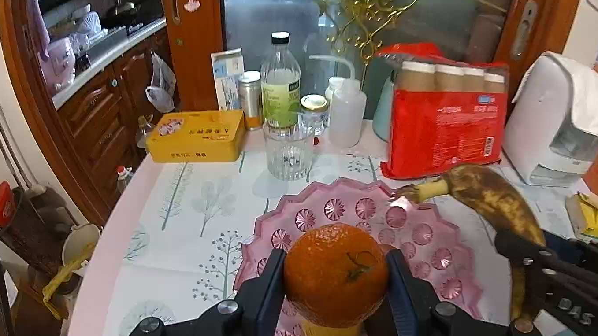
Give me the width of the white squeeze bottle at (x=347, y=109), please. Use cm.
Answer:
6.1 cm.
